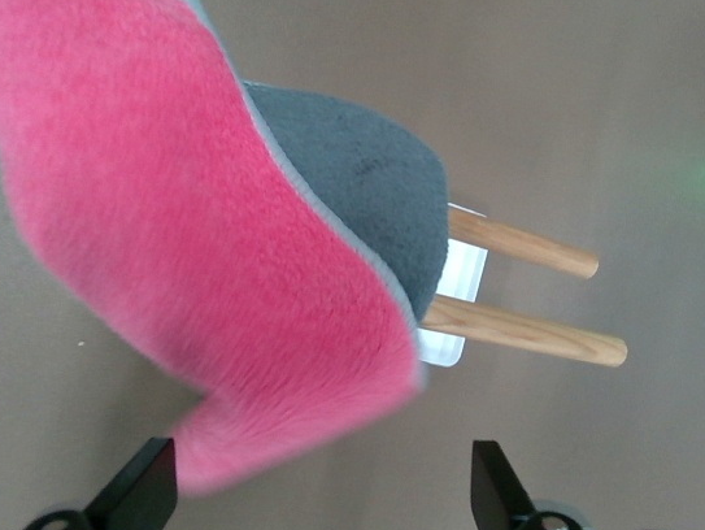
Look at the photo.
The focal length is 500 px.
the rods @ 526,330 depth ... 20.4 centimetres
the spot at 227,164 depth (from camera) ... 15.0 centimetres
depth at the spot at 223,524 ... 29.2 centimetres
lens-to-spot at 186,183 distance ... 15.1 centimetres
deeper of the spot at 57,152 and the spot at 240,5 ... The spot at 240,5
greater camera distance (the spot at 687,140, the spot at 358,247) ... The spot at 687,140
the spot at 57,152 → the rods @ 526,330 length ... 17.8 centimetres
